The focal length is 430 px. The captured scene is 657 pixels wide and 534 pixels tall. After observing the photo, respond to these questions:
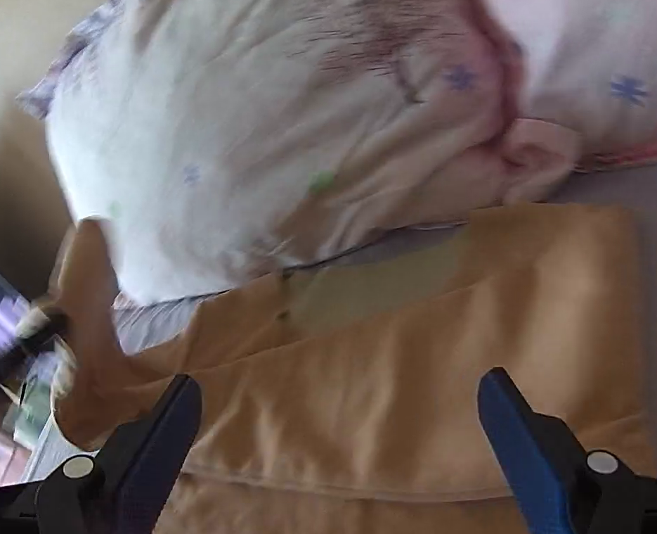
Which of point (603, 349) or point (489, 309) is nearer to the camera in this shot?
point (603, 349)

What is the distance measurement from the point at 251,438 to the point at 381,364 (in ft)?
0.388

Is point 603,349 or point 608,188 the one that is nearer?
point 603,349

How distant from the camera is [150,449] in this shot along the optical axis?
8.2cm

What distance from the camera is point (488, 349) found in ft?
0.806

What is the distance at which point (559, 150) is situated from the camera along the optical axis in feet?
0.858

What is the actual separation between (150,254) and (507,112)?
374mm

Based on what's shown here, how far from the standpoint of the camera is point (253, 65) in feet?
0.942

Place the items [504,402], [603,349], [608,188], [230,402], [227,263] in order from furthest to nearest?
[227,263], [230,402], [608,188], [603,349], [504,402]

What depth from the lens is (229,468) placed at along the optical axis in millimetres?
305

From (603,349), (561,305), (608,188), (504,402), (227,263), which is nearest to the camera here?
(504,402)

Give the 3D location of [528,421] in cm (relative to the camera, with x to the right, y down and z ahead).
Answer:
(4.5, 3.5, 8.5)

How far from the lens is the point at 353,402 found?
0.283 metres

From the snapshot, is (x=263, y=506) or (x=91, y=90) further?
(x=91, y=90)

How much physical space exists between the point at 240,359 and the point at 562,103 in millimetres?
329

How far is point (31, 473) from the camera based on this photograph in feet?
1.615

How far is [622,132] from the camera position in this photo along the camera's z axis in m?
0.237

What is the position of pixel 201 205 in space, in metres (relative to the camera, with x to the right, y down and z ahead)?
(-0.113, -0.054, 0.372)

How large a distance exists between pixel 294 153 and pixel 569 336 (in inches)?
9.07

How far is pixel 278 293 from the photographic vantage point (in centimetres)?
40.2

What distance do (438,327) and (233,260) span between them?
0.702ft

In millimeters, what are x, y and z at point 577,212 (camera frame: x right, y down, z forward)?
(162, -35, 248)

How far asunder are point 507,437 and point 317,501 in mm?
197
